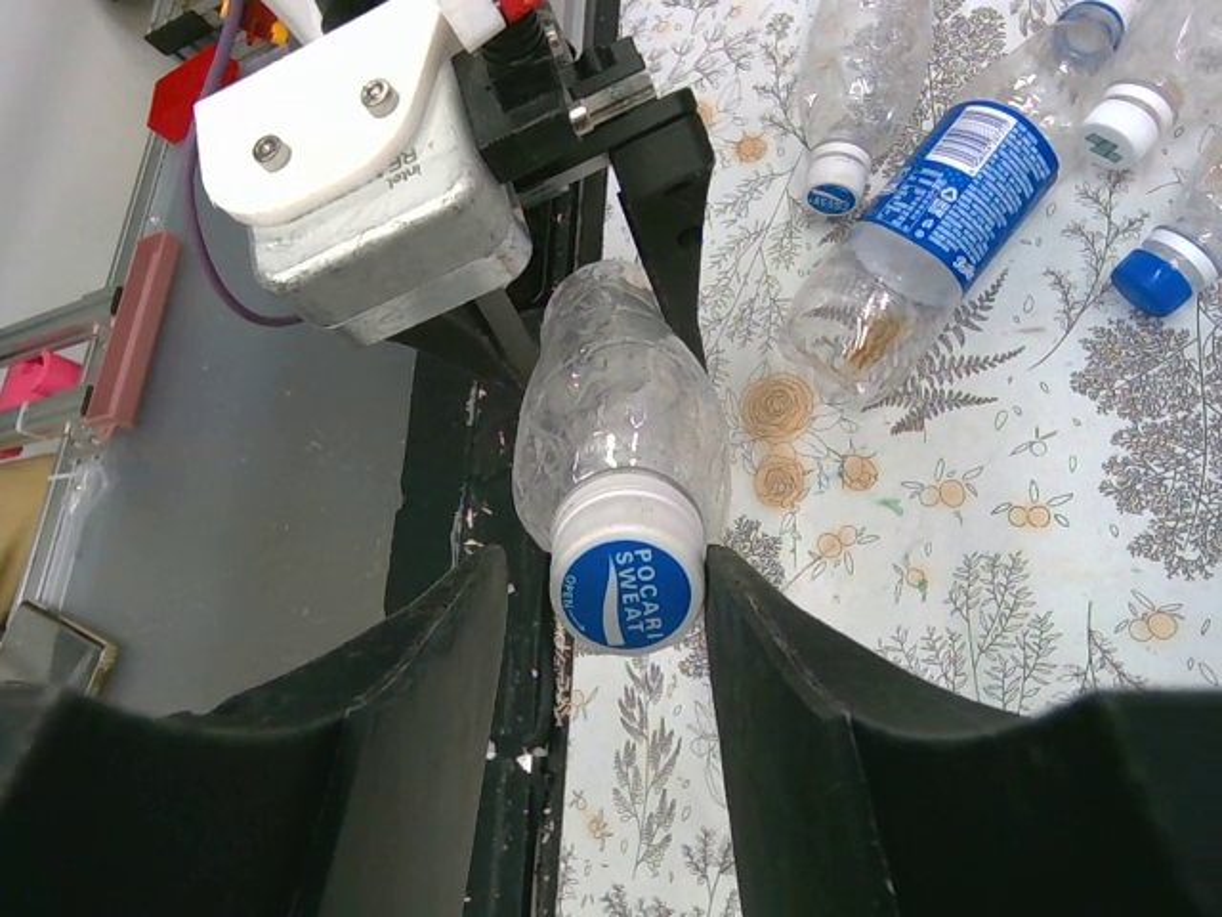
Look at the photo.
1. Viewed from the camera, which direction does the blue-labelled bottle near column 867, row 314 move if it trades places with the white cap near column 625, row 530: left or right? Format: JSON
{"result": "left"}
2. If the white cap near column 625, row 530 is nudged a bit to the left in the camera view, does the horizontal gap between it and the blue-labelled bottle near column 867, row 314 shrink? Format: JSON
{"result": "no"}
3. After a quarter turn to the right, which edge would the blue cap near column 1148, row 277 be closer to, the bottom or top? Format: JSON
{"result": "bottom"}
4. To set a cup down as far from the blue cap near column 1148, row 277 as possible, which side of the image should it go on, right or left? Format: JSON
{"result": "left"}
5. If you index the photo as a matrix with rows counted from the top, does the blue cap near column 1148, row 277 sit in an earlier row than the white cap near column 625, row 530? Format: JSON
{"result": "yes"}
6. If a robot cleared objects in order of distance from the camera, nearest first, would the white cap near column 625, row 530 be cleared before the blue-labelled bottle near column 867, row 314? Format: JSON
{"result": "yes"}
